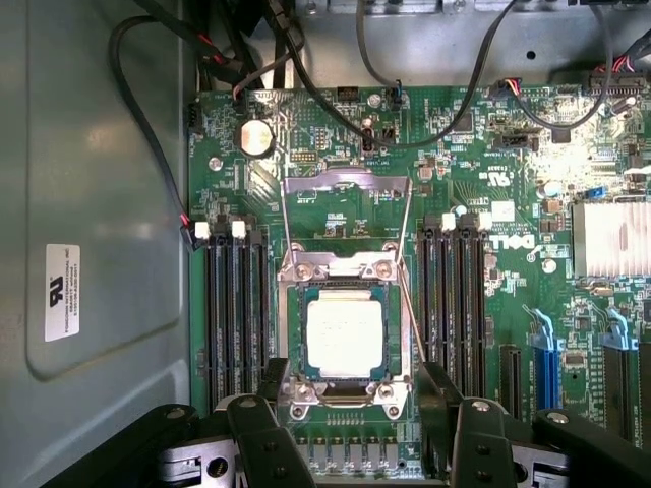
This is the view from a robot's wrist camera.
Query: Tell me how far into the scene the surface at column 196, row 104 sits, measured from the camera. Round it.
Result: 23 centimeters
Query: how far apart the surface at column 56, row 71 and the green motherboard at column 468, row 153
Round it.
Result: 20 centimeters
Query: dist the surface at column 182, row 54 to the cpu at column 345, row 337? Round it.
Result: 19 centimeters
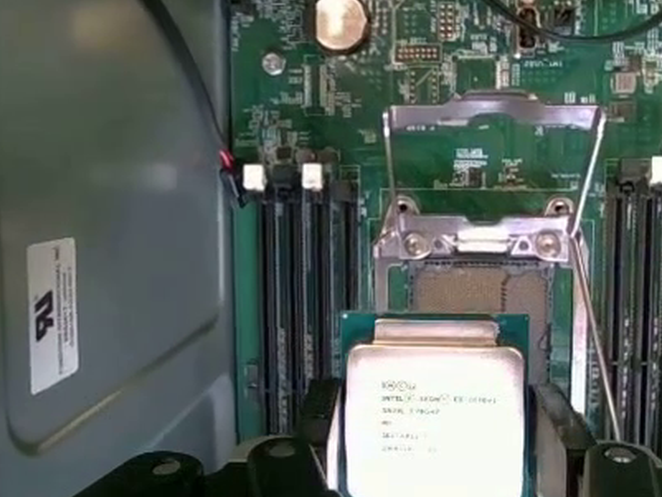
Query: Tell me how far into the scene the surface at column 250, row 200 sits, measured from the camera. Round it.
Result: 24 centimeters
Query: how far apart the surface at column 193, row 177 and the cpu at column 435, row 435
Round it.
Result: 12 centimeters
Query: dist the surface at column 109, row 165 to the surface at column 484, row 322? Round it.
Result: 10 centimeters
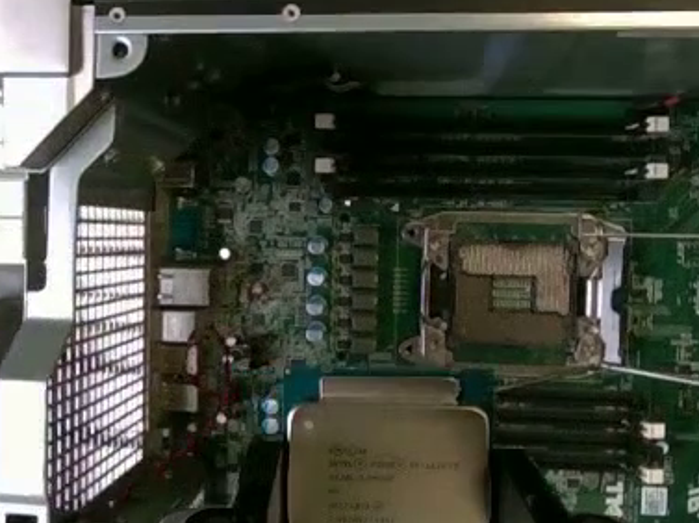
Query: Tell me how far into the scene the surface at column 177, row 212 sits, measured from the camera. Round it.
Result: 35 centimeters
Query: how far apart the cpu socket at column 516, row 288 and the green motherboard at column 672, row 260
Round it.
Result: 7 centimeters
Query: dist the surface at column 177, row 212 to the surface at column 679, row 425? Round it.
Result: 26 centimeters
